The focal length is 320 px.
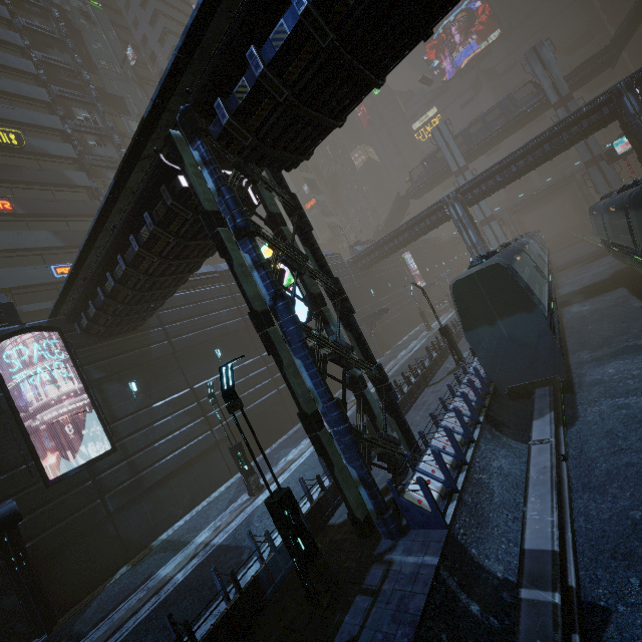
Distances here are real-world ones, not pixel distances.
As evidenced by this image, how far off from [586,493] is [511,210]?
7807 centimetres

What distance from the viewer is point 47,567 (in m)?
12.8

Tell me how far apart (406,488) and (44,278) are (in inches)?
1157

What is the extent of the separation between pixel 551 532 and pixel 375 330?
103ft

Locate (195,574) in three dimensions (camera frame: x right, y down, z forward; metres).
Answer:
(-4.22, 8.49, 10.76)

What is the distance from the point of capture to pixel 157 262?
1164cm

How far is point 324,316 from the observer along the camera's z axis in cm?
1052

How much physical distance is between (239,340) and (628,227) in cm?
2694

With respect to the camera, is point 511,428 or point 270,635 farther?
point 511,428

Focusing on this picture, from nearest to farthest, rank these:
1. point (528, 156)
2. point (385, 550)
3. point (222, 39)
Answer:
point (222, 39) < point (385, 550) < point (528, 156)

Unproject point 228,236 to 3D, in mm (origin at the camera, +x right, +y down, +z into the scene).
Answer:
(-2504, -2288, 8664)

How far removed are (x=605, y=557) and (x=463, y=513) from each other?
2626 millimetres

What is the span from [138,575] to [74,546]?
332 cm

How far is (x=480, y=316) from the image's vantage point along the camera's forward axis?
495 inches

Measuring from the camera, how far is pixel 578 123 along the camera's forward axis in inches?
1024

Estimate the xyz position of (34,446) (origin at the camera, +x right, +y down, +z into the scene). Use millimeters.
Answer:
(-11877, 5221, 13312)

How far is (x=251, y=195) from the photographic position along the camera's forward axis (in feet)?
36.2

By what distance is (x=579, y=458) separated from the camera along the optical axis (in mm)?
9055

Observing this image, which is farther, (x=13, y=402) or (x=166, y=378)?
(x=166, y=378)

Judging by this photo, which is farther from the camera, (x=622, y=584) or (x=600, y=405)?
(x=600, y=405)

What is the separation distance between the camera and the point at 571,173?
216 feet

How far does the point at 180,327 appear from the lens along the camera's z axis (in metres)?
20.4

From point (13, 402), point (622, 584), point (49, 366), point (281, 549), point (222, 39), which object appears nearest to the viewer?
point (622, 584)
